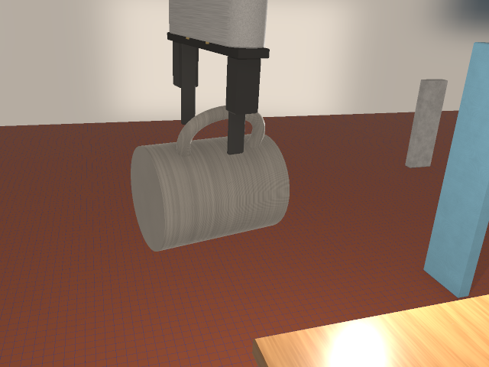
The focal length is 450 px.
Prompt: Can you tell how far the mug @ column 208, row 185 is from the camera? (Unit: m)
Response: Roughly 0.3 m from the viewpoint.

Prompt: Can you tell how far the spot at column 282, row 206 is from the camera? (Unit: m)
Response: Roughly 0.4 m from the viewpoint.

Prompt: Can you tell how far the spot at column 260, row 313 is from the camera? (Unit: m)
Response: Roughly 1.8 m from the viewpoint.

